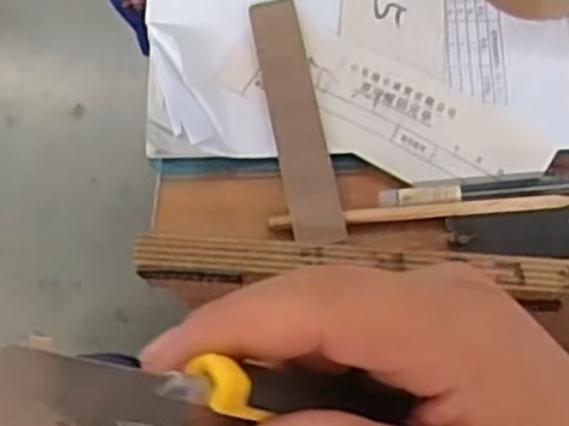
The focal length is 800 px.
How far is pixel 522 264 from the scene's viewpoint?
0.403m

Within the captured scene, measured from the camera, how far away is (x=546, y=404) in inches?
7.57

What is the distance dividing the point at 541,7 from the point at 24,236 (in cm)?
123.5

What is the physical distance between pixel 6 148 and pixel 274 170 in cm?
127.4

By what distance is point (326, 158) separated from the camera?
44.5 centimetres

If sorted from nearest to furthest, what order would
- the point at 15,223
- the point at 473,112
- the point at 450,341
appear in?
the point at 450,341 < the point at 473,112 < the point at 15,223

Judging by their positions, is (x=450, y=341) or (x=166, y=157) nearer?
(x=450, y=341)

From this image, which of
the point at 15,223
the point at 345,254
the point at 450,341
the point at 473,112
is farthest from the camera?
the point at 15,223

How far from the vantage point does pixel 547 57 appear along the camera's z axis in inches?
18.19

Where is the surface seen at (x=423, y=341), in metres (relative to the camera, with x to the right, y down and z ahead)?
(0.032, 0.029, 0.182)

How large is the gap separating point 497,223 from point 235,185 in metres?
0.146

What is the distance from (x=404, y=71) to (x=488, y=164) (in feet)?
0.234

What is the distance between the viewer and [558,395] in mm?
194

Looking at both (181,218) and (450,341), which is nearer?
(450,341)

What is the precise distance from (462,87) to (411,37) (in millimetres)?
43

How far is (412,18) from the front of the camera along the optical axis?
0.475 meters

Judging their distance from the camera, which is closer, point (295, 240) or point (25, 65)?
point (295, 240)

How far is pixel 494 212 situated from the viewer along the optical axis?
437mm

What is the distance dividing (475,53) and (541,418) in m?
0.314

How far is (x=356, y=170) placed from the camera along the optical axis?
0.452m

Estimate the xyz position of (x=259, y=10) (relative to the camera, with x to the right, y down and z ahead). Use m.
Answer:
(-0.015, -0.120, 0.474)

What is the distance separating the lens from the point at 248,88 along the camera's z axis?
464 millimetres

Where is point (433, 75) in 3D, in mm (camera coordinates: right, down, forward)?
(85, -79, 458)
